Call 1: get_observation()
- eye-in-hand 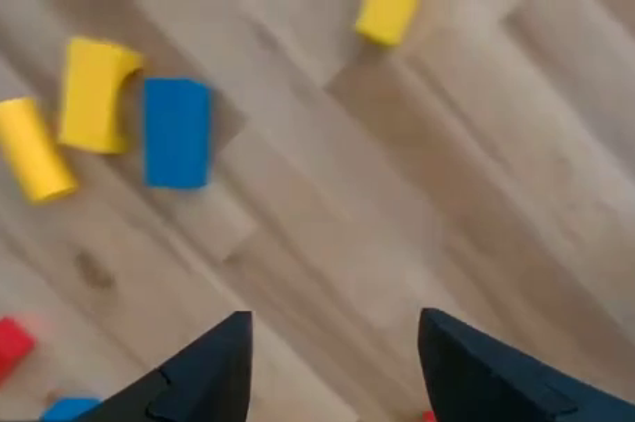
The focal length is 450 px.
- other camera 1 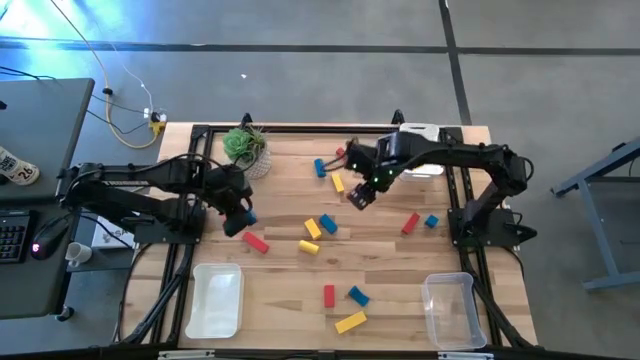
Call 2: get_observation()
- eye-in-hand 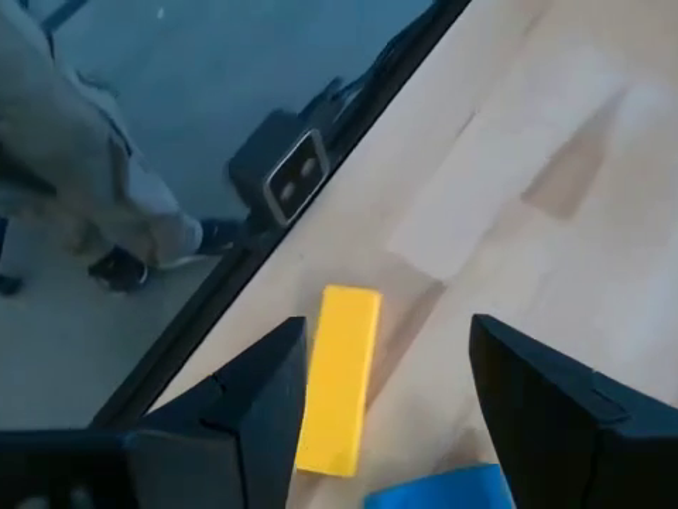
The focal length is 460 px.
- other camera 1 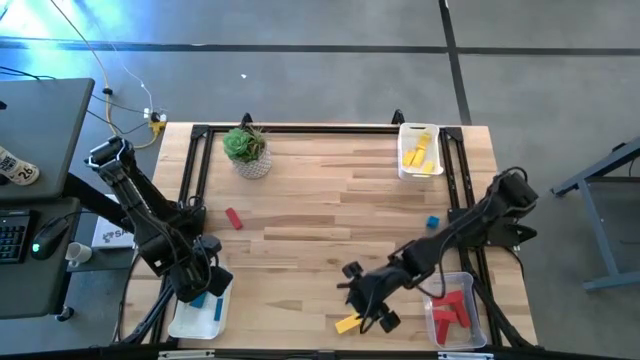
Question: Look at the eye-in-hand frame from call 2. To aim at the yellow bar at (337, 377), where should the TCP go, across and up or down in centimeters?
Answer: Jog 1.7 cm left and 7.9 cm down.

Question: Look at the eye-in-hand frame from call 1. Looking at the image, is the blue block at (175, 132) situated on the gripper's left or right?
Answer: Left for the blue block at (175, 132).

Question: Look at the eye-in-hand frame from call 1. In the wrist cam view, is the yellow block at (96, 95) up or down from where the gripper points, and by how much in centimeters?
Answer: Nudge it 4.9 cm up.

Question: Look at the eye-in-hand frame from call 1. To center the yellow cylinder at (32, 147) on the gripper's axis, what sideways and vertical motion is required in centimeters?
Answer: Shift 17.1 cm left and 1.9 cm up.

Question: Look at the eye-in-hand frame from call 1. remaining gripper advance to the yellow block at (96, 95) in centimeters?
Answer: That'd be 18.2 cm.

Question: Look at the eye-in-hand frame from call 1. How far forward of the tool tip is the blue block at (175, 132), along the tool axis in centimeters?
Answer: Estimated 16.7 cm.

